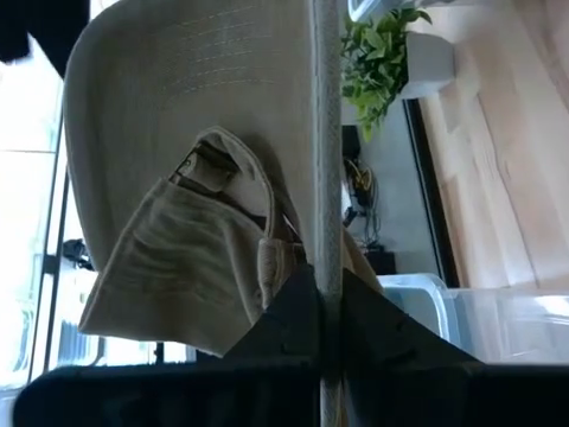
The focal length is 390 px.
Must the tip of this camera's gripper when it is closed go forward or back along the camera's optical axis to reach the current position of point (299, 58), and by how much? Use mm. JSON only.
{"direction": "forward", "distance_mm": 33}

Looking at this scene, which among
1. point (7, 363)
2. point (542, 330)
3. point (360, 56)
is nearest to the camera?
point (542, 330)

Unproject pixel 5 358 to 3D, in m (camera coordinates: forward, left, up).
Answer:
(2.924, 2.120, -1.104)

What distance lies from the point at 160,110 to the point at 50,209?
355.5 cm

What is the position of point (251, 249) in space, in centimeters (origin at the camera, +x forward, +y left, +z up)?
(16.7, 1.4, -1.6)

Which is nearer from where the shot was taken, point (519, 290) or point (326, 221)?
point (326, 221)

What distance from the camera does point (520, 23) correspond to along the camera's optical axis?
0.389 meters

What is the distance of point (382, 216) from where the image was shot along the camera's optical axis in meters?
0.708

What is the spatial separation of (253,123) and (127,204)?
0.075m

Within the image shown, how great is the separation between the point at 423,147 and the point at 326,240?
544 mm

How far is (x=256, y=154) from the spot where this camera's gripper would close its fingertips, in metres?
0.070

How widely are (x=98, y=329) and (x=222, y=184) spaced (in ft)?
0.313

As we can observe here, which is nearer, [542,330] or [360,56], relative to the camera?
[542,330]

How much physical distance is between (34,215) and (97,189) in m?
3.570

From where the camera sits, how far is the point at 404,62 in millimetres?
519

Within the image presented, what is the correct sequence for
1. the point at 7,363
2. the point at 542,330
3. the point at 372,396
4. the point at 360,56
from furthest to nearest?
the point at 7,363 → the point at 360,56 → the point at 542,330 → the point at 372,396

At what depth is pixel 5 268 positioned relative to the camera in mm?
3033

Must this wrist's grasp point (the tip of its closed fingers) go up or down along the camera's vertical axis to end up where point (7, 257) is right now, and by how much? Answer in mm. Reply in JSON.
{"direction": "down", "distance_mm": 332}

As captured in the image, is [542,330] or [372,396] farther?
[542,330]

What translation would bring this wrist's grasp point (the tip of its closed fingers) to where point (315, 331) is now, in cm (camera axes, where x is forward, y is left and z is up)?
(-4.0, 0.7, -0.1)

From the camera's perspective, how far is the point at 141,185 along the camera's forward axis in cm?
18.2

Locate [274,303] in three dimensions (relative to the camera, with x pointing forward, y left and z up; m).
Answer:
(0.082, 0.002, -0.019)

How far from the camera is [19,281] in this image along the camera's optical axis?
3.070 metres

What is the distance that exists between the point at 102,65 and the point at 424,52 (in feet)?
1.569

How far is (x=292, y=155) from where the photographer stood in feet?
0.485

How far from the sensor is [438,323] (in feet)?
0.949

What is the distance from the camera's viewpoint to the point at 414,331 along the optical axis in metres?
0.068
